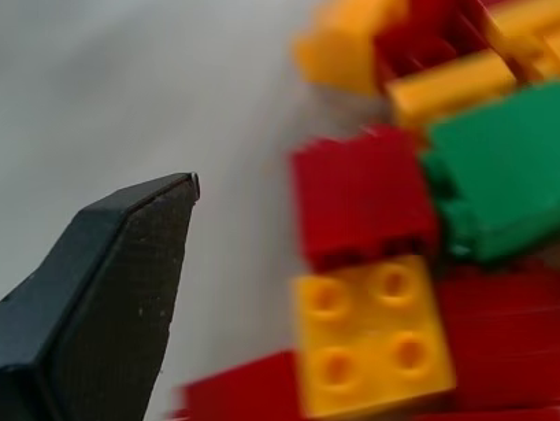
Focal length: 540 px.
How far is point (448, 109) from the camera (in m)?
0.14
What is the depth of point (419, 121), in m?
0.14
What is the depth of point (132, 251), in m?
0.07
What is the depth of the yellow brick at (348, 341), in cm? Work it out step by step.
Actual size ≈ 3.1 cm
Edges: (298, 352), (439, 324)
Size in pixels = sqrt((439 - 298)^2 + (352 - 324)^2) = 144 px
Distance from the camera = focal length * actual size / size in pixels = 540 * 3.1 / 144 = 11.6 cm
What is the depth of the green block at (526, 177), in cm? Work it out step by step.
Actual size ≈ 3.3 cm
Edges: (498, 102), (548, 235)
Size in pixels = sqrt((548 - 498)^2 + (235 - 102)^2) = 142 px
Distance from the camera = focal length * actual size / size in pixels = 540 * 3.3 / 142 = 12.5 cm
